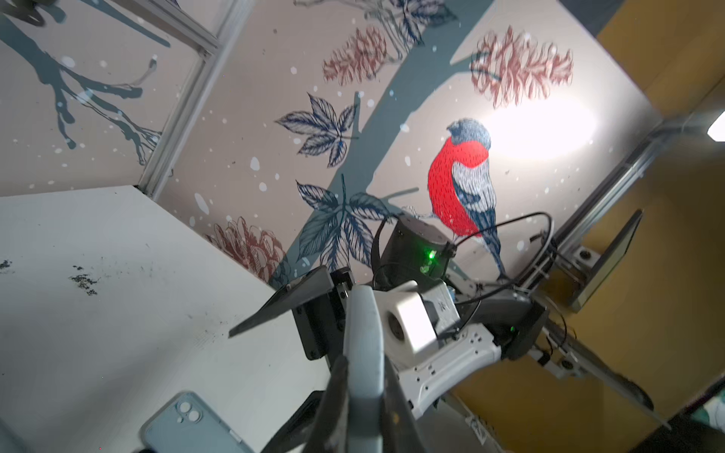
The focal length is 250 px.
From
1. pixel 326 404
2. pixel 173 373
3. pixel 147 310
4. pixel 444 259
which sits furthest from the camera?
pixel 147 310

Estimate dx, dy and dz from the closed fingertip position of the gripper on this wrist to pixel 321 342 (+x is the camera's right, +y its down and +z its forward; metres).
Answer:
(-0.036, 0.054, 0.141)

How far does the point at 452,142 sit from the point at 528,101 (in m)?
0.194

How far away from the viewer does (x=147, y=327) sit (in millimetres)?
428

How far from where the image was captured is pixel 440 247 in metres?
0.261

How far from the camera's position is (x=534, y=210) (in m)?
0.682

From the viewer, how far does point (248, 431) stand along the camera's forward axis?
0.403 meters

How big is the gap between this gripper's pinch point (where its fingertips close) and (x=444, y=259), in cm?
20.1

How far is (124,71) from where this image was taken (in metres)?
0.521

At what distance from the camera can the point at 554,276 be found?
71.8 cm

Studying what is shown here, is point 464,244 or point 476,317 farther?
point 464,244

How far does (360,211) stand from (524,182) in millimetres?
436

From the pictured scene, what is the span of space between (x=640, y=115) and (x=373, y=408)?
923 mm

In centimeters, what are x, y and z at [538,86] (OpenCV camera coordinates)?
(42.2, -29.9, 60.7)

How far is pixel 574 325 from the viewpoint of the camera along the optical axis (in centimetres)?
78.8

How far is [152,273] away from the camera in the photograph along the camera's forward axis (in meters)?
0.514

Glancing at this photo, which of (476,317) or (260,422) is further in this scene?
(260,422)

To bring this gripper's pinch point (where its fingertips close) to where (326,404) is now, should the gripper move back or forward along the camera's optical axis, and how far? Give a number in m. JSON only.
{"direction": "back", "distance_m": 0.025}

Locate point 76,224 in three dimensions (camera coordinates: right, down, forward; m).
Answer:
(-0.550, 0.007, 0.491)

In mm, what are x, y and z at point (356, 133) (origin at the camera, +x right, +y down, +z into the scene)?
(-12, -212, 661)

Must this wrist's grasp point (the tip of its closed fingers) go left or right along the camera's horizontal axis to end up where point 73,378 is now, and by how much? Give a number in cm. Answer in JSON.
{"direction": "left", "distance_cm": 36.6}

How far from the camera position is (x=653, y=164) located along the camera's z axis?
65.8 cm

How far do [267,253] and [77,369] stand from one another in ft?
1.469

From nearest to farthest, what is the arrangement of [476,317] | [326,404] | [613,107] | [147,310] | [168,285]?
1. [326,404]
2. [476,317]
3. [147,310]
4. [168,285]
5. [613,107]

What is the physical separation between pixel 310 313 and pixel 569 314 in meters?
0.891

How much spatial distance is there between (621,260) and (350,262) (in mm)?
784

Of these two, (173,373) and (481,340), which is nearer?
(173,373)
